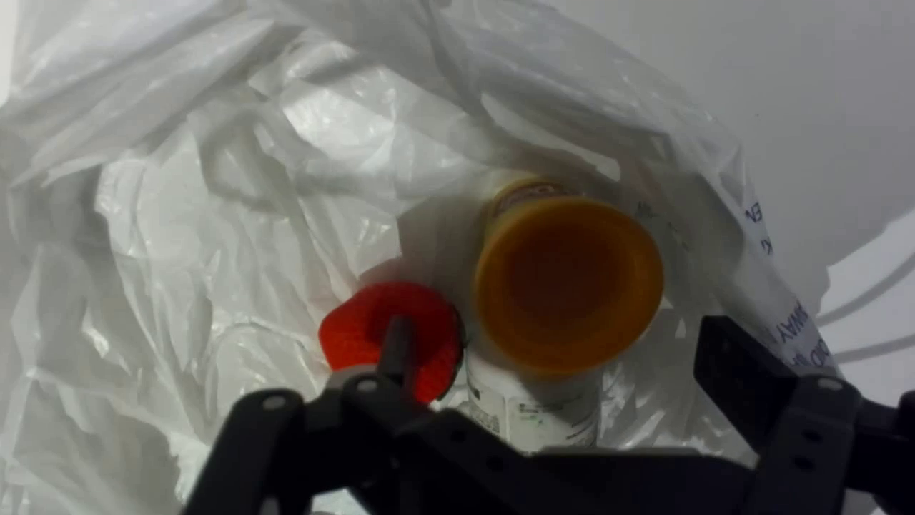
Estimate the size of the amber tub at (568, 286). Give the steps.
Real size ≈ 4.9 cm
Edge pixels: (534, 372), (598, 202)
Size in pixels = √((598 - 534)² + (372 - 202)²) = 182 px
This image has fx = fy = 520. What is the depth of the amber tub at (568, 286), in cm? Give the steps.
Depth = focal length · real size / size in pixels = 520 · 4.9 / 182 = 14.0 cm
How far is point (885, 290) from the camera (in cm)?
21.4
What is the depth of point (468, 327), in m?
0.186
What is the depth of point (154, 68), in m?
0.130
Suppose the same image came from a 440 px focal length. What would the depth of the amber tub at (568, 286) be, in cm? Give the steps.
Depth = focal length · real size / size in pixels = 440 · 4.9 / 182 = 11.8 cm
